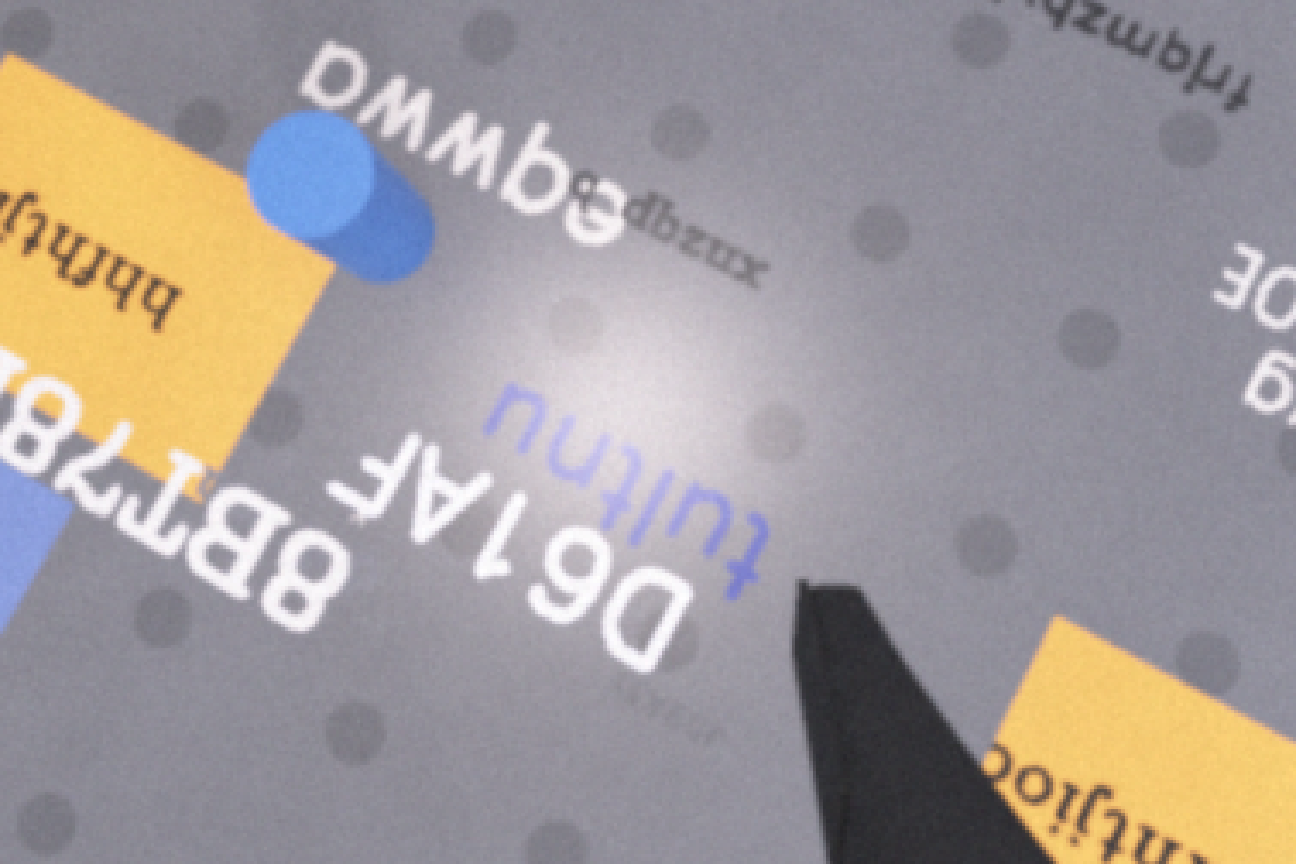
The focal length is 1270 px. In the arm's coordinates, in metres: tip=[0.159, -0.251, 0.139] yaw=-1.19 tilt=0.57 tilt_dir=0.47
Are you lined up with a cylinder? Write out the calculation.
Cylinder: at (341, 197)
Going straight down, the gripper lands at: (485, 535)
Error right in the picture ≈ -0.018 m
Error up in the picture ≈ 0.057 m
Picture right, in the arm's axes = (cos(yaw), sin(yaw)) = (cos(-1.19), sin(-1.19)) = (0.372, -0.928)
Picture up, in the arm's axes = (-sin(yaw), cos(yaw)) = (0.928, 0.372)
Move = error right × picture right + error up × picture up = -0.018 × (0.372, -0.928) + 0.057 × (0.928, 0.372) = (0.046, 0.038) m
New position = tip + move = (0.159, -0.251) + (0.046, 0.038) = (0.205, -0.213) m
Length of the move = √(0.046² + 0.038²) = 0.060 m
Lined up (within 0.02 m)? 0.060 ≥ 0.02, so no
